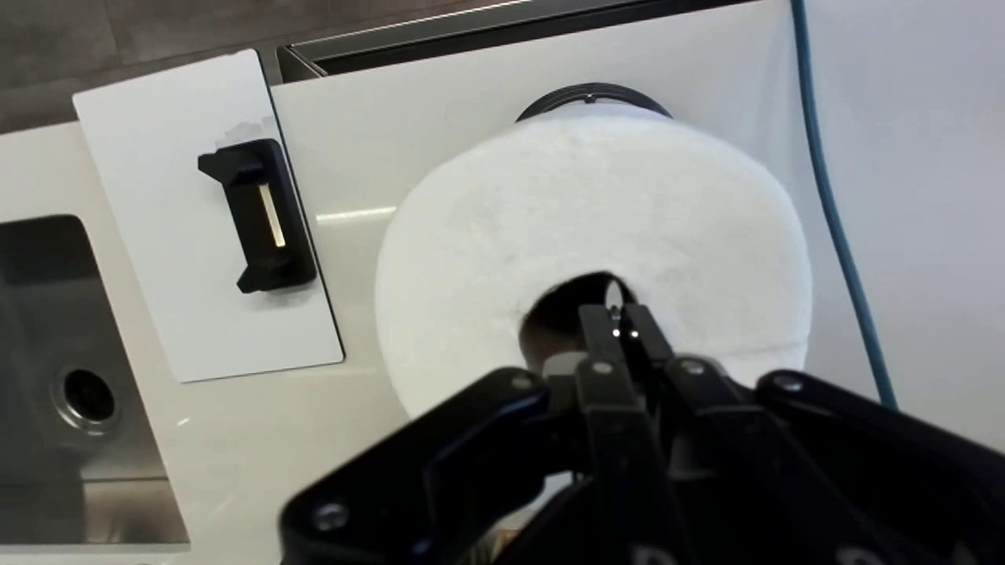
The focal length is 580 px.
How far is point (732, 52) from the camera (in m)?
0.45
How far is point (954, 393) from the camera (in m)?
0.49
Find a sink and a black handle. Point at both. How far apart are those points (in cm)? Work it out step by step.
Sink: pixel (71, 376), depth ≈ 69.9 cm
Black handle: pixel (263, 220), depth ≈ 54.1 cm
Difference in the image plane ≈ 34.5 cm
Depth difference = 69.9 − 54.1 = 15.8 cm
Distance = √(difference in the image plane² + depth difference²) = √(34.5² + 15.8²) = 37.9 cm
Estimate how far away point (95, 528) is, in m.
0.74
